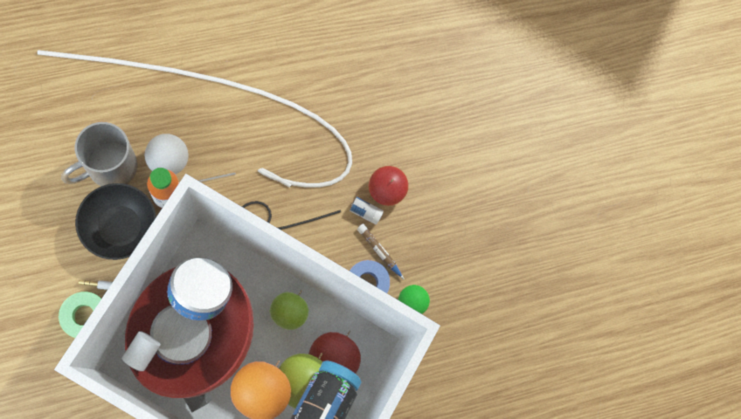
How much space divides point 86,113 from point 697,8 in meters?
1.107

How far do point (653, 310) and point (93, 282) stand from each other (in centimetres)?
91.4

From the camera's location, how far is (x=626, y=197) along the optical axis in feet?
4.757

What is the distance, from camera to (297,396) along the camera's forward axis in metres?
1.171

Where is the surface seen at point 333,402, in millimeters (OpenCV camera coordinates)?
(-49, 258, 1112)

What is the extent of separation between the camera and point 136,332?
3.958 feet

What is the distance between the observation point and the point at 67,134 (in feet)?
4.373

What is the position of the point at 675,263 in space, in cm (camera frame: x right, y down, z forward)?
(52.6, 9.3, 143.7)

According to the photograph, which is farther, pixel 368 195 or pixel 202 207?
pixel 368 195

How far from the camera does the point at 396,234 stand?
137.6 centimetres

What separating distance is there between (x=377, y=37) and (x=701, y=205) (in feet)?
2.095

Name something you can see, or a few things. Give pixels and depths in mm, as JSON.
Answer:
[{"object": "ball", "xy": [415, 298], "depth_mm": 1307}, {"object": "jar", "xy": [328, 394], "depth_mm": 1115}]

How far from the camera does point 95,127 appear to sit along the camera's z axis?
49.13 inches

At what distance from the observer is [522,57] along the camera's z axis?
1.478 metres

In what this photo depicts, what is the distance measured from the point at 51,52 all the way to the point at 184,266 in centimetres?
46.6

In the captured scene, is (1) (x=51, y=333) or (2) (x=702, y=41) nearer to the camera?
(1) (x=51, y=333)

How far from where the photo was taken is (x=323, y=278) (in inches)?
47.39

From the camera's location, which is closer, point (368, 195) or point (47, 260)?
point (47, 260)
